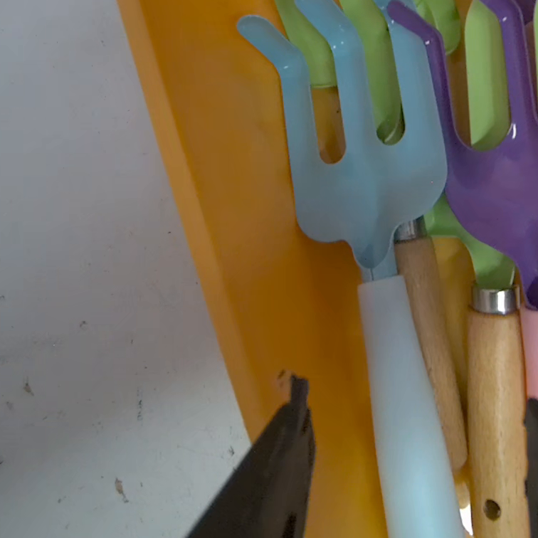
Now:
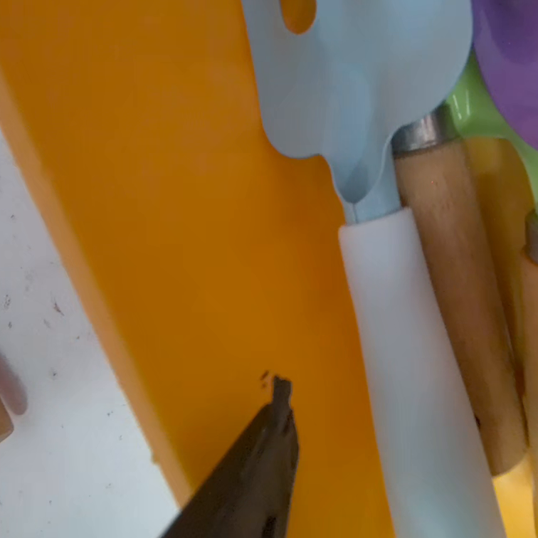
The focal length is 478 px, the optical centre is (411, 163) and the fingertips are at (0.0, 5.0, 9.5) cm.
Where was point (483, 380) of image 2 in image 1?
[442, 398]
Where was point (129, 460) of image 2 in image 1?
out of view
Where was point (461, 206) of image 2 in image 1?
[431, 278]
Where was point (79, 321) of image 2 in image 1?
[53, 399]
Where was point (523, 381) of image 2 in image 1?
[466, 398]
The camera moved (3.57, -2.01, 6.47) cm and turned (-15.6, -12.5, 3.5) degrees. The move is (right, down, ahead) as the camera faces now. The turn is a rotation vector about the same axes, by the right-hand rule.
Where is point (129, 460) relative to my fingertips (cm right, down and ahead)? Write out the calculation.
Same point in image 1: out of view, so can't triangulate
Estimated depth ≈ 21.2 cm
Right of the camera ≈ -12.5 cm
Down from the camera ≈ 12.4 cm
From the fingertips = (right, down, depth) - fingertips = (-12.5, 12.4, 21.2) - (0.0, 5.0, 9.5) = (-12.5, 7.4, 11.7) cm
Between the fingers? no
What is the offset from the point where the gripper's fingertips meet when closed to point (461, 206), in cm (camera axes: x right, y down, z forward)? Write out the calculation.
Same point in image 1: (431, 278)
Lens distortion: small
With the camera's turn undone = (431, 278) rotated by (15.6, 12.5, -3.5) degrees = (540, 142)
Shift in x = 540 - 461 = 79 px
Pixels from centre = 540 - 411 = 129 px
Depth = (focal length * move right - pixels from centre * move ahead) / shift = (478 * 3.57 - 129 * 6.47) / 79 = (1706.46 - 834.63) / 79 = 871.83 / 79 = 11.0 cm
Right of the camera = (x - centre x) * depth / focal length = (461 - 411) * 11.0 / 478 = 1.2 cm
Down from the camera = (y - centre y) * depth / focal length = (206 - 163) * 11.0 / 478 = 1.0 cm
From the fingertips = (right, down, depth) - fingertips = (1.2, 1.0, 11.0) - (0.0, 5.0, 9.5) = (1.2, -4.0, 1.5) cm
Between the fingers? no
